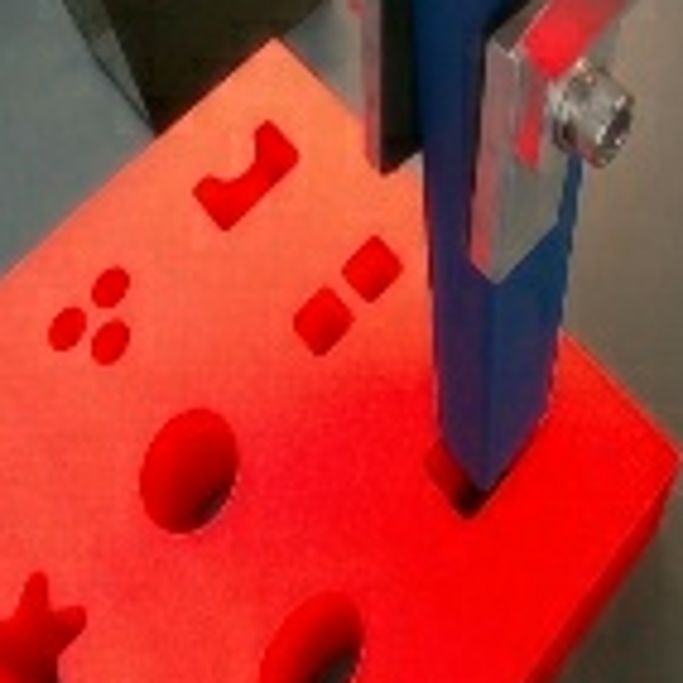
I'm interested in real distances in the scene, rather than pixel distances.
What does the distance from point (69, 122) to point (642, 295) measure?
312mm

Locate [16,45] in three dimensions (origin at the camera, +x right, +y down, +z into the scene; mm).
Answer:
(-193, -133, 466)

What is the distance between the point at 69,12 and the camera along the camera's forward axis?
0.439 metres

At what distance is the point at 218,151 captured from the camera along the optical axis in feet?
1.082

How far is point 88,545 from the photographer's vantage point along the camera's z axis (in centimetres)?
26.5

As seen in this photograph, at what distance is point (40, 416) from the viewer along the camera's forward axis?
0.951 ft

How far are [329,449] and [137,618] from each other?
0.244 feet

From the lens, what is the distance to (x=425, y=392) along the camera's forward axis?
0.265 metres

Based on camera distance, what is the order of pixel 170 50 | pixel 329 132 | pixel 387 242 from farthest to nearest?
pixel 170 50 → pixel 329 132 → pixel 387 242

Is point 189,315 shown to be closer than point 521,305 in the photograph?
No

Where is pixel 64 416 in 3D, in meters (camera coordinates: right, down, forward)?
(-0.102, 0.021, 0.288)

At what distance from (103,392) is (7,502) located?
0.043 m

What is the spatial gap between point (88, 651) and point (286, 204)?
0.145m

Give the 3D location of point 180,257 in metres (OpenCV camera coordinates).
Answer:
(-0.064, -0.025, 0.309)

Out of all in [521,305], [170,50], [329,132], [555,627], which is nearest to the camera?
[521,305]

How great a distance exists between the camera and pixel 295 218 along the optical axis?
1.008 feet

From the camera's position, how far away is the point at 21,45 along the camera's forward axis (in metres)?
0.465

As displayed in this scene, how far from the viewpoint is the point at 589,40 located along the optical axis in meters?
0.104

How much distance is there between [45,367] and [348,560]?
0.443 ft

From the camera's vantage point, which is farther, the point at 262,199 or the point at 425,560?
the point at 262,199

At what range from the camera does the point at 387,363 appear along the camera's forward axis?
272 mm

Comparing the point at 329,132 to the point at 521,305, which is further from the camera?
the point at 329,132

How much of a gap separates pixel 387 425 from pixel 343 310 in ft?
0.139
